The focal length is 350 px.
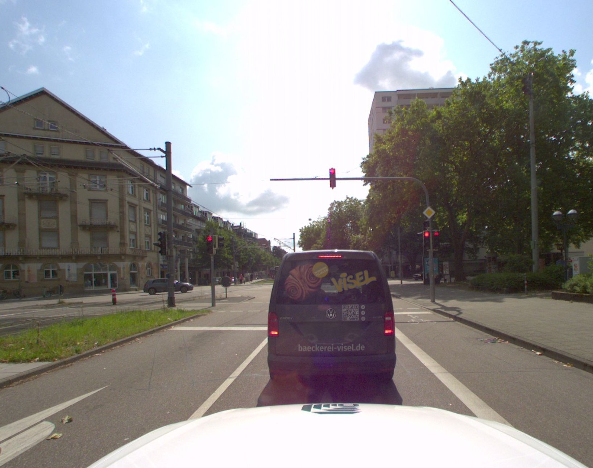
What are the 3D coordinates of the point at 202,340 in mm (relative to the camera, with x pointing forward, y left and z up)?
(7914, 2091, -2399)

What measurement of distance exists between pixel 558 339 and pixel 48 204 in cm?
5192

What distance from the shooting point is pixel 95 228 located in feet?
151

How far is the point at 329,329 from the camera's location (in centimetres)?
425

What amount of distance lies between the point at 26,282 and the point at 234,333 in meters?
45.2

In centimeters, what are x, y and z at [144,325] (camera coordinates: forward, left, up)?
(922, 387, -237)

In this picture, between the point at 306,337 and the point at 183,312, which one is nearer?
the point at 306,337

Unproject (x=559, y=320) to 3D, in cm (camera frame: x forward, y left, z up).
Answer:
(811, -661, -212)

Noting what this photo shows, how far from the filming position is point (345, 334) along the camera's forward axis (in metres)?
4.14

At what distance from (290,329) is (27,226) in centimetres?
5016

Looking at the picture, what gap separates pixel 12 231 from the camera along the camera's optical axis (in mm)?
43326

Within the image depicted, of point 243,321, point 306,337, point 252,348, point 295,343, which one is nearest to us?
point 295,343

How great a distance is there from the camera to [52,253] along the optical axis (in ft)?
144

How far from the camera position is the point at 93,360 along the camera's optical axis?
20.6 ft

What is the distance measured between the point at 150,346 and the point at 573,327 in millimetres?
9176

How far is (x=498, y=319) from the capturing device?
28.9ft

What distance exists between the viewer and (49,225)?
44.5 m

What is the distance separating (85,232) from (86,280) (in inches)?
314

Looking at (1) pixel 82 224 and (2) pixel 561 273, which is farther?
(1) pixel 82 224

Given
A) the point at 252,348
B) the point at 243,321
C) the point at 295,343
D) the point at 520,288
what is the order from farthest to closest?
the point at 520,288, the point at 243,321, the point at 252,348, the point at 295,343

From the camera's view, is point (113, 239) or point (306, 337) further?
point (113, 239)

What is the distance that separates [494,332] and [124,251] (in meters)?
46.9

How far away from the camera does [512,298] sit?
13678 mm
